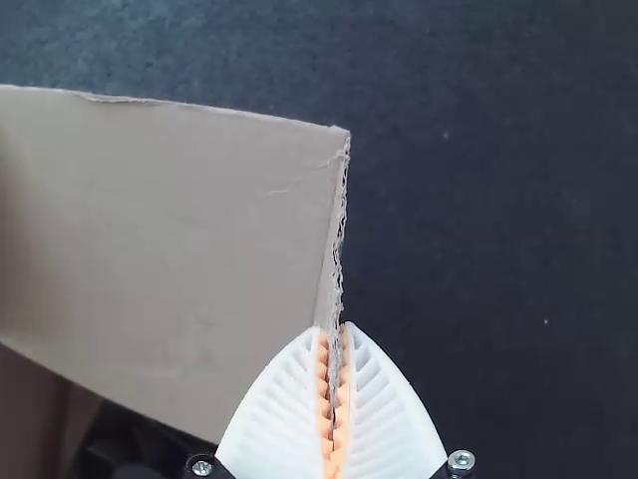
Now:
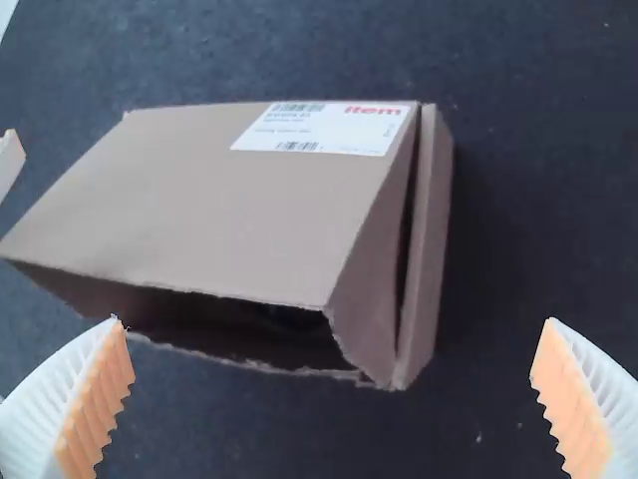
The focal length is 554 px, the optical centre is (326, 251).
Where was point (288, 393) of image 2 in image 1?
out of view
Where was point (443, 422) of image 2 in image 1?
out of view
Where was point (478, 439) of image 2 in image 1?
out of view
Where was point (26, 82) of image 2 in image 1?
out of view
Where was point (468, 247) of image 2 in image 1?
out of view
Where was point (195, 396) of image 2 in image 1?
out of view
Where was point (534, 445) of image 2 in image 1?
out of view
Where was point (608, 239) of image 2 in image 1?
out of view
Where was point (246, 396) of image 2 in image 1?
out of view
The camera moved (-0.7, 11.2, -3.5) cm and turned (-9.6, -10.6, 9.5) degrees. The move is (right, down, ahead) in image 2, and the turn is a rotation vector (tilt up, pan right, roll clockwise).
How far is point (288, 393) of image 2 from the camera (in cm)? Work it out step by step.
Match in image 1: out of view, so can't triangulate
Depth: about 35.2 cm
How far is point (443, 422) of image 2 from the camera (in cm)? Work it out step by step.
Match in image 1: out of view, so can't triangulate
Depth: about 32.0 cm
